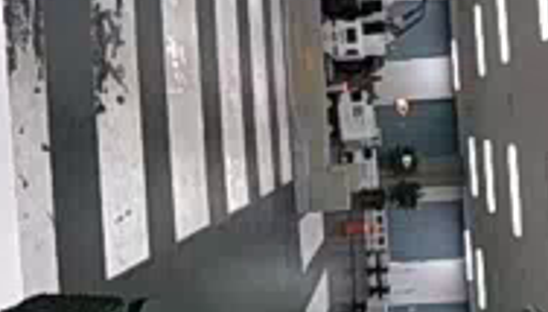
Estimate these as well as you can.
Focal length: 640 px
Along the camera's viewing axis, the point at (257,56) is 17.2 ft out.
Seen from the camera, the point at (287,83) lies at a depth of 21.6 ft.
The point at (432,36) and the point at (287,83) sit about 15.8 ft from each other.
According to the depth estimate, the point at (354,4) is 30.1 ft from the camera.
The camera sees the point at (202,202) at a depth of 11.9 ft.
